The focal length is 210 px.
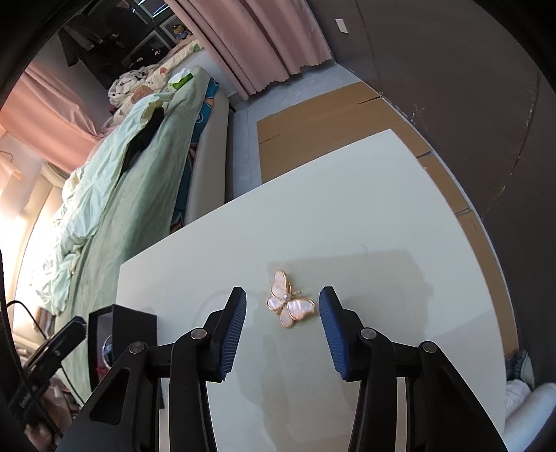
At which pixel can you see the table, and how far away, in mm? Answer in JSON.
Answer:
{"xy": [348, 216], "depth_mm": 155}

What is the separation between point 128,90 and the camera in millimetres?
1085

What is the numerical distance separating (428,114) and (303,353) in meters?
0.784

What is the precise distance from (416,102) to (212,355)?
2.859ft

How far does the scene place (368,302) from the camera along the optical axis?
12.5cm

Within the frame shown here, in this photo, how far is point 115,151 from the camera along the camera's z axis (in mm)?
541

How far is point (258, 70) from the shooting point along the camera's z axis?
3.566 ft

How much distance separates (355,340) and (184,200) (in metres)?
0.614

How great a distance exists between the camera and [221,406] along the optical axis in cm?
13.5

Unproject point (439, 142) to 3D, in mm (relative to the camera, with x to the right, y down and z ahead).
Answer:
(535, -329, 524)

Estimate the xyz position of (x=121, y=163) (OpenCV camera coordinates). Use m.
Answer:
(-0.521, -0.249, 0.525)

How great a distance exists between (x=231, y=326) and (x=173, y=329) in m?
0.149

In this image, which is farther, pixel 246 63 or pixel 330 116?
pixel 246 63

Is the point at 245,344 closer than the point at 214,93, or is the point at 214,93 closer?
the point at 245,344

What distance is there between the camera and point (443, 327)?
94mm

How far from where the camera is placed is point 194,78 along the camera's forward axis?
0.852 metres

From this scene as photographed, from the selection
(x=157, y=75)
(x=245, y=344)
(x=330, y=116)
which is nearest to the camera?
(x=245, y=344)

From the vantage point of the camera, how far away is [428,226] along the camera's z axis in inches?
4.80
